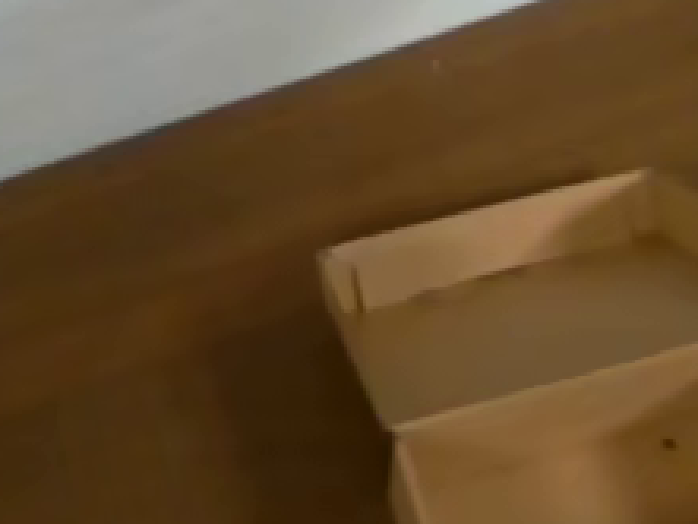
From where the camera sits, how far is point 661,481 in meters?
0.56

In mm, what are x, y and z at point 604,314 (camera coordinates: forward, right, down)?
(531, 126, 24)

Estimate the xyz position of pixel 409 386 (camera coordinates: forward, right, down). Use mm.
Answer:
(498, 27, 58)

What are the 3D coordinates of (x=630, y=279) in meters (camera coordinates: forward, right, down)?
(0.559, 0.146, 0.008)

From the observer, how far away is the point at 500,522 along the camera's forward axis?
0.55 metres

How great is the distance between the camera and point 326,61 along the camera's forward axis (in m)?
0.66

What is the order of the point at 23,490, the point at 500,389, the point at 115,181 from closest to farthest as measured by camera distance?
the point at 500,389, the point at 23,490, the point at 115,181

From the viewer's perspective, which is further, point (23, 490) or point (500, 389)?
point (23, 490)

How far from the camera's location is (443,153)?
0.65 m

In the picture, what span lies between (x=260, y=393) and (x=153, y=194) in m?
0.15

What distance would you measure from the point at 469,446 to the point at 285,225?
187mm

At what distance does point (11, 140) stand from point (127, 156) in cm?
7.5

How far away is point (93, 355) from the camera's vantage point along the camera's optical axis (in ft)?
1.94

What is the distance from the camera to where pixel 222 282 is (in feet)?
2.00

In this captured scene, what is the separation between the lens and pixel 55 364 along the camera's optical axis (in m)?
0.59

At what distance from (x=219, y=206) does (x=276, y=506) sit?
18.5cm

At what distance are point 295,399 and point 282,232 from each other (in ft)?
0.34

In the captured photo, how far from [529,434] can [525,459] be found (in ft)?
0.13

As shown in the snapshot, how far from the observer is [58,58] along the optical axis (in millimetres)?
566

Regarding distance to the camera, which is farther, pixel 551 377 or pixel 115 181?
pixel 115 181

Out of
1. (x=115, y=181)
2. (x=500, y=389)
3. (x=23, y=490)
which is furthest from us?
(x=115, y=181)

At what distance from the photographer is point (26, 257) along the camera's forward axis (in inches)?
24.43

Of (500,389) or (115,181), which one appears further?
(115,181)
